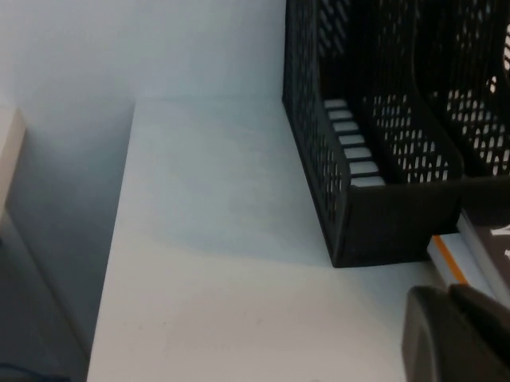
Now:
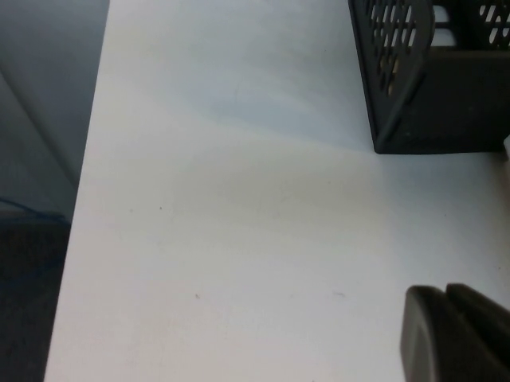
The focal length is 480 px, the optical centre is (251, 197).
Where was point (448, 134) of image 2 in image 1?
[384, 248]
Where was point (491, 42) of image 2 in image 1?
[409, 182]
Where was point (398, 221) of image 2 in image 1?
[357, 319]
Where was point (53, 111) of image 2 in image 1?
[68, 274]
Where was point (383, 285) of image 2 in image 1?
[351, 371]
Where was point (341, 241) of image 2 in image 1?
[314, 339]
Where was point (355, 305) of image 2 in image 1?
out of view
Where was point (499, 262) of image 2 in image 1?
hidden
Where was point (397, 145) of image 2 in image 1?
[348, 260]
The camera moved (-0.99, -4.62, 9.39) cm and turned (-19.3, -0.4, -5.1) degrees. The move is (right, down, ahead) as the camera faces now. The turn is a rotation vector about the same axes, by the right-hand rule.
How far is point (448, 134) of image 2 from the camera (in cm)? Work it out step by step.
Same point in image 1: (384, 248)
Lens distortion: small
With the camera's turn undone = (384, 248) rotated by (19.3, 0.4, 5.1) degrees = (392, 97)
Disparity in x = 392 − 448 = -56 px
Pixels from centre = 392 − 251 = 141 px
Depth = (focal length × move right − pixels from centre × move ahead) / disparity = (480 × (-0.99) − 141 × 9.39) / (-56) = (-475.2 − 1323.99) / (-56) = -1799.19 / (-56) = 32.1 cm
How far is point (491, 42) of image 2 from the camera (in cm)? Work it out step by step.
Same point in image 1: (409, 182)
Lens distortion: small
With the camera's turn undone = (409, 182) rotated by (19.3, 0.4, 5.1) degrees = (432, 28)
Disparity in x = 432 − 491 = -59 px
Pixels from centre = 432 − 251 = 181 px
Depth = (focal length × move right − pixels from centre × move ahead) / disparity = (480 × (-0.99) − 181 × 9.39) / (-59) = (-475.2 − 1699.59) / (-59) = -2174.79 / (-59) = 36.9 cm
